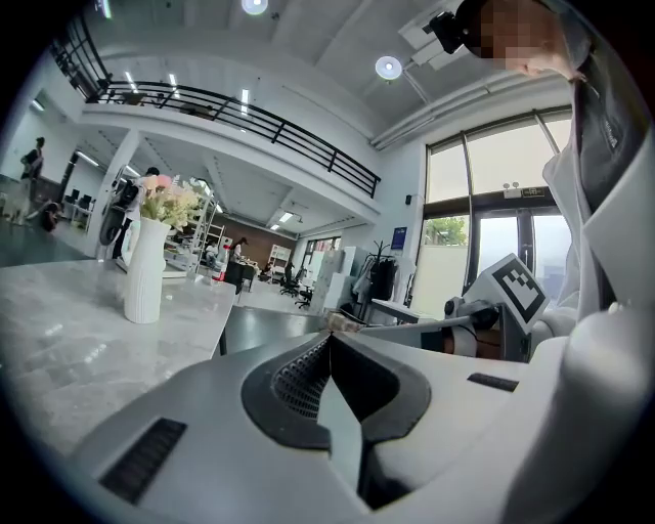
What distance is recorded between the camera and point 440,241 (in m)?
2.52

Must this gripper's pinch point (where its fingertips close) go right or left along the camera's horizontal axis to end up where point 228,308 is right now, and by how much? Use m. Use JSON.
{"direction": "left", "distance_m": 0.410}

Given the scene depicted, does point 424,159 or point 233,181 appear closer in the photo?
point 424,159

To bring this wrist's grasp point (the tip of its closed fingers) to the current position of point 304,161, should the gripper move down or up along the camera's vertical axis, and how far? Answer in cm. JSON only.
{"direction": "up", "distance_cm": 189.7}

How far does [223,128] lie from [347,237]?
3977 mm

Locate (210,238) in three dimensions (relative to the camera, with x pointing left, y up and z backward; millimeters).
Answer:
(5186, 800, -5773)

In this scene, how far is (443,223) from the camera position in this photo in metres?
2.52

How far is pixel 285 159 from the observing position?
2.49 m

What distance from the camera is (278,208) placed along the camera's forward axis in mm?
4652

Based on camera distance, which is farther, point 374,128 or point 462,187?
point 374,128

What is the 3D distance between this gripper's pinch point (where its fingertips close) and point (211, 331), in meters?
0.43

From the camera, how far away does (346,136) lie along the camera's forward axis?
11.338 ft

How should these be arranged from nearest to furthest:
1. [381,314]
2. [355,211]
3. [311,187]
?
[381,314] → [311,187] → [355,211]

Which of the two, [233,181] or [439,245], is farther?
[233,181]

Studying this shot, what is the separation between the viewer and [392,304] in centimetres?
209.3

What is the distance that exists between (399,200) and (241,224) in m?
6.15

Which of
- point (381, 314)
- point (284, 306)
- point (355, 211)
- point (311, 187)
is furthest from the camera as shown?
point (284, 306)

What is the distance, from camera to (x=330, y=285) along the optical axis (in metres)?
3.85

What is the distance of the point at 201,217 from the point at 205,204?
0.23 metres

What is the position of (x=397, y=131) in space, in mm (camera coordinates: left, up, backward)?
(-1783, 3273, -3157)

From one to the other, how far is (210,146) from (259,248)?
15.923 feet

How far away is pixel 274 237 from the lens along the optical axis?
654.9cm

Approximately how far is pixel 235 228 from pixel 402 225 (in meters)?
6.35

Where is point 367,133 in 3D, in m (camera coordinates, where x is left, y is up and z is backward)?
(-1.101, 3.498, -3.606)

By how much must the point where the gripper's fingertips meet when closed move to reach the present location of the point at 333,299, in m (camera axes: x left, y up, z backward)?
(-0.088, -0.906, -3.325)

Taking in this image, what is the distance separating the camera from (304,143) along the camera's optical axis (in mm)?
2935

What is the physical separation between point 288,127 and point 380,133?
2643mm
